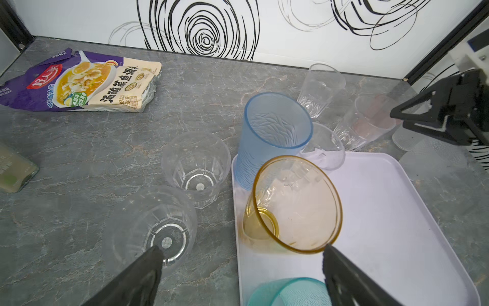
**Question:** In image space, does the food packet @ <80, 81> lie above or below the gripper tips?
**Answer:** Above

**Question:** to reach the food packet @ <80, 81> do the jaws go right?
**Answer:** Nope

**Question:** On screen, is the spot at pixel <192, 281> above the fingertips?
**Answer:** Nope

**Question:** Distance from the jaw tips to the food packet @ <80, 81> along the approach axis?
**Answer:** 29.1 cm

